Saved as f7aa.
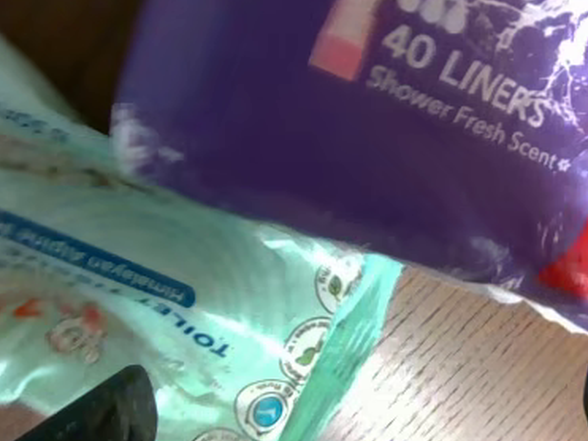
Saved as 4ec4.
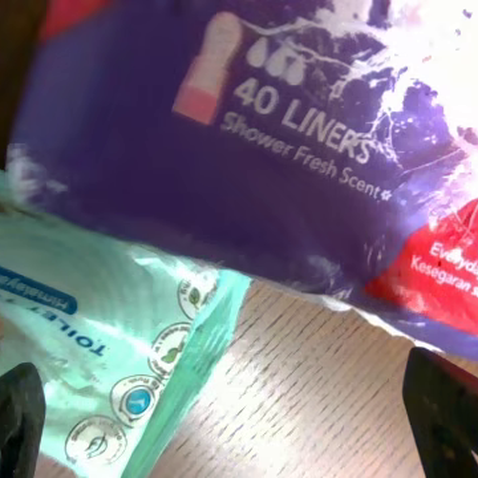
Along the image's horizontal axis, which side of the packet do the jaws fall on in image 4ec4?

left

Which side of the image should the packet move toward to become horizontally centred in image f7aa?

left

